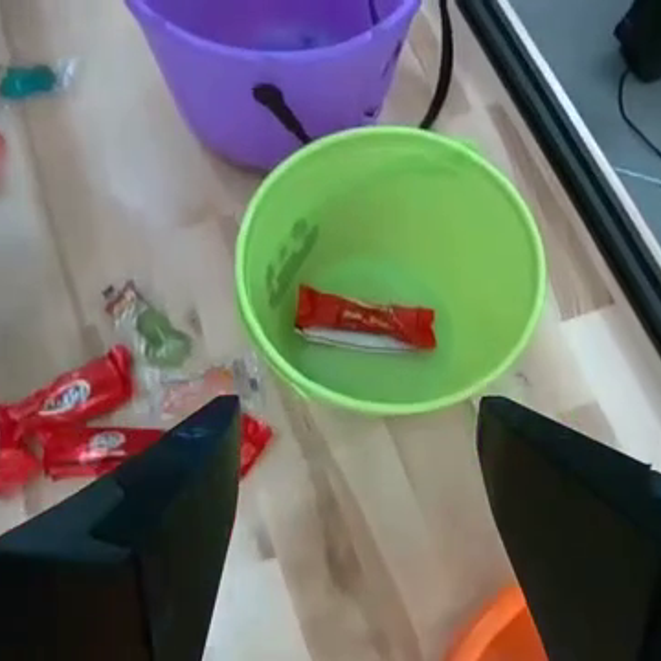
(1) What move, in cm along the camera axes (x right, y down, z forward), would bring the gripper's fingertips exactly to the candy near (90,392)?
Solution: [-14.9, 2.0, 25.4]
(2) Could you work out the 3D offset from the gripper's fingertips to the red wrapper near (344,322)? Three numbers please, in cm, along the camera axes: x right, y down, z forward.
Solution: [0.6, -2.3, 26.6]
